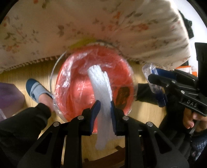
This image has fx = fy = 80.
Is the red-lined bin at (72, 90) nearer to the point the photo was taken from than pixel (151, 24)?
no
Could you tell me how far apart pixel (77, 47) and the red-lined bin at (72, 90) really are?
23.5 cm
Looking at this photo, would you say pixel (72, 100) is nearer to the camera than pixel (153, 70)?
no
Measure pixel (72, 100) to pixel (57, 74), straight line.
21.3 cm
Find the distance between pixel (156, 93) and the camera.
14.0 cm
